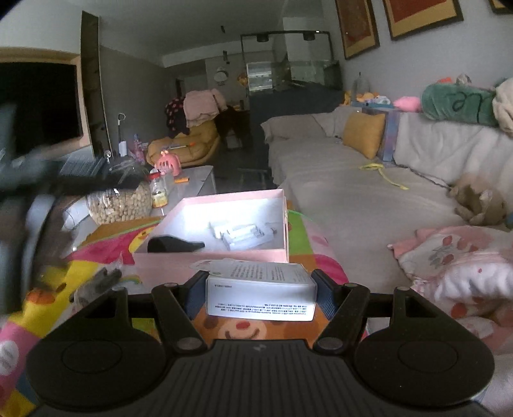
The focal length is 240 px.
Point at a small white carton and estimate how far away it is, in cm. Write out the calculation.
Pixel: (241, 288)
Opposite edges: (206, 286), (316, 294)
Size in the image = √((316 - 206)² + (294 - 286)²) = 110 px
Actual size ≈ 5.8 cm
Distance from the camera = focal length × actual size / size in the image = 240 × 5.8 / 110 = 12.7 cm
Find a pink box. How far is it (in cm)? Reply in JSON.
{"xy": [188, 222], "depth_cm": 43.4}
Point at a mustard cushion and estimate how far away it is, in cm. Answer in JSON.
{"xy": [362, 135], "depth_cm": 122.1}
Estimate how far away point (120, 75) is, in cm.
275.2
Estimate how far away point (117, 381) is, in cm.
3.6
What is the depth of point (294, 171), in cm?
114.3
